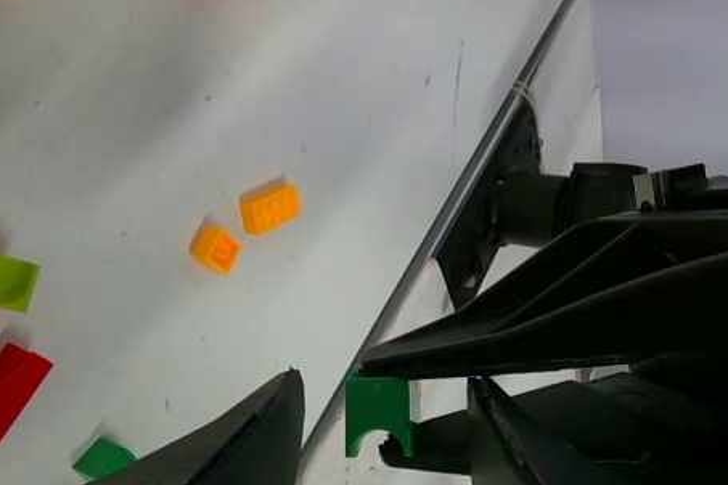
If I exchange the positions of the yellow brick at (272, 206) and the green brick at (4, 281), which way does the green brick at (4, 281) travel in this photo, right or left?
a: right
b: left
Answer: a
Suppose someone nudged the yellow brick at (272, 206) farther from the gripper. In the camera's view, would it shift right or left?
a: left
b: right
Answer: a
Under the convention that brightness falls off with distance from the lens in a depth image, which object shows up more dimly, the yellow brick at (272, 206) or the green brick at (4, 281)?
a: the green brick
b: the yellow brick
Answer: b
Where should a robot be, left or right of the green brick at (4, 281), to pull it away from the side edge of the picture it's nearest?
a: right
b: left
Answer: a
